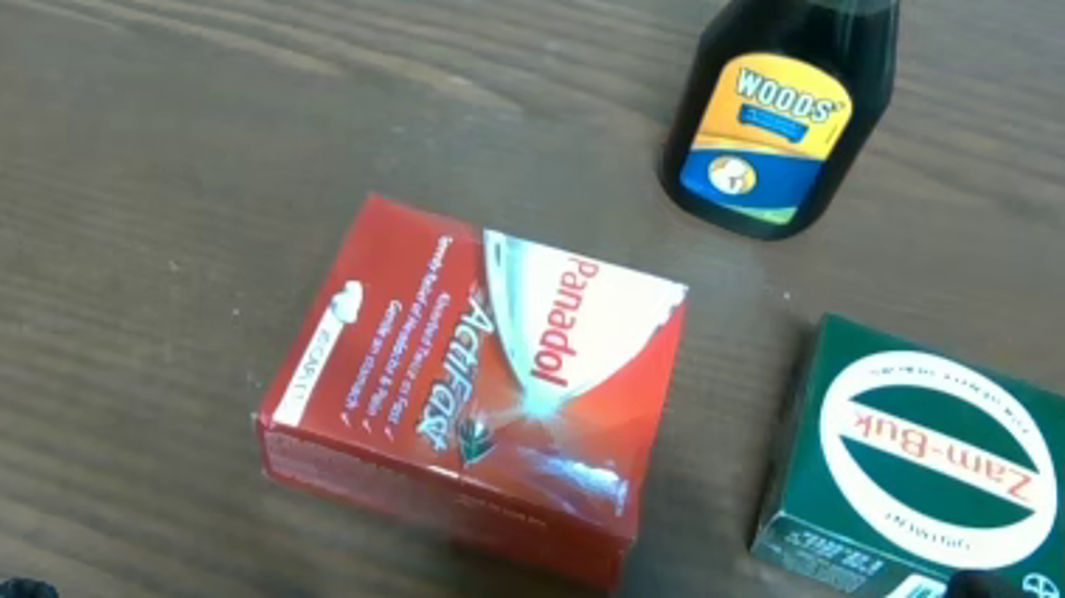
### Estimate the camera's range to the bottle. Roughly is fine.
approx. 23 cm

### Estimate the camera's range to the red box at x=462, y=402. Roughly is fine.
approx. 20 cm

### Estimate the camera's range to the green Zam-Buk box at x=917, y=492. Roughly is fine.
approx. 21 cm

### how wide the red box at x=462, y=402 is? Roughly is fine.
approx. 8 cm

### Between the bottle at x=793, y=71 and the green Zam-Buk box at x=917, y=492, what's the distance? Roughly is fine.
approx. 11 cm

